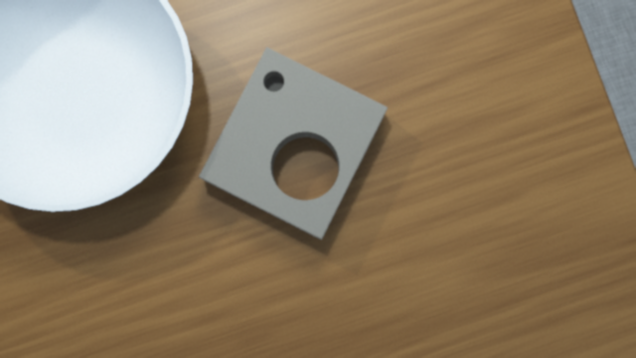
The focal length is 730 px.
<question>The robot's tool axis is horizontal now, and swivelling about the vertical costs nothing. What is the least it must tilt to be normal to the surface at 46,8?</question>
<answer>51 deg</answer>
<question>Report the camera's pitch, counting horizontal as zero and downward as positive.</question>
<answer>85 deg</answer>
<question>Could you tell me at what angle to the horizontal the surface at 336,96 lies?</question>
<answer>0 deg</answer>
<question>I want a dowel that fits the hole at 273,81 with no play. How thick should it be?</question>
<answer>0.011m</answer>
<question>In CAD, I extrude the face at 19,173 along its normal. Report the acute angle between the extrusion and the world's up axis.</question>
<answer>47 deg</answer>
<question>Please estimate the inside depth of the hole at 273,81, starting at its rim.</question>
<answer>0.011m</answer>
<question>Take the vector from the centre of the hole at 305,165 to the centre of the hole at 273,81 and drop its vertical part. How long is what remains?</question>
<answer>0.047m</answer>
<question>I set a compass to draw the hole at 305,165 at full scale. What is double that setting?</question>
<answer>0.035m</answer>
